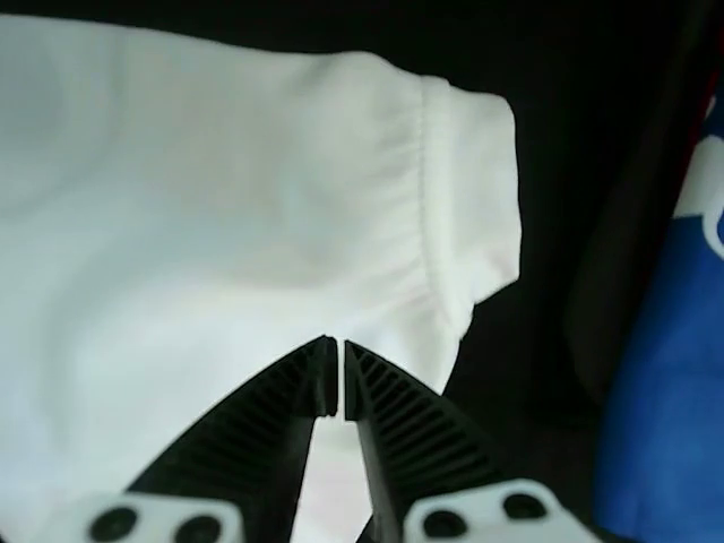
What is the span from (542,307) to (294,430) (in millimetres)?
111

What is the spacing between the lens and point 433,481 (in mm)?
84

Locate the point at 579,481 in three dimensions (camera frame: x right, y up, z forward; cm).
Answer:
(7.9, -8.1, 19.8)

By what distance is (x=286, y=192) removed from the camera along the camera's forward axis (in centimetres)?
16.5

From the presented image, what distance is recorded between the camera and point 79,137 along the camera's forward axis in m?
0.163

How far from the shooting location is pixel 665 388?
139 mm

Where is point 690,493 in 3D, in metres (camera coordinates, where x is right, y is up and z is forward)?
(0.090, -0.063, 0.145)

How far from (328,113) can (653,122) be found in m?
0.101

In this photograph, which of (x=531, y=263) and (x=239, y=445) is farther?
(x=531, y=263)

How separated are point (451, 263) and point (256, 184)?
7.0cm

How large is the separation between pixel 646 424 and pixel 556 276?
5.5cm

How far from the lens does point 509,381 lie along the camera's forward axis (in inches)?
7.40

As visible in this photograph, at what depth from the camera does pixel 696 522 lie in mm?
147

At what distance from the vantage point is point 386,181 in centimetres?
16.8

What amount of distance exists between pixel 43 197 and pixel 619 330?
189 millimetres

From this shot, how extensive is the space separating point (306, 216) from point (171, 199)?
0.043 m

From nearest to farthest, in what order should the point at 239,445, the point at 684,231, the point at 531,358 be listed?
1. the point at 239,445
2. the point at 684,231
3. the point at 531,358

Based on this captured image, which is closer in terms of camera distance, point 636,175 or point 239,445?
point 239,445

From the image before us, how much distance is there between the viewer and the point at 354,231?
16.7 centimetres

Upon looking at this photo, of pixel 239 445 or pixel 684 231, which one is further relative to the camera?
pixel 684 231

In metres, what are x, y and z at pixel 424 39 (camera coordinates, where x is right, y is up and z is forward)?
(0.016, 0.073, 0.160)

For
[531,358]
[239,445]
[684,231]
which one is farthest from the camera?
[531,358]

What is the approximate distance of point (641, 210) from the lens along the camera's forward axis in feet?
0.525
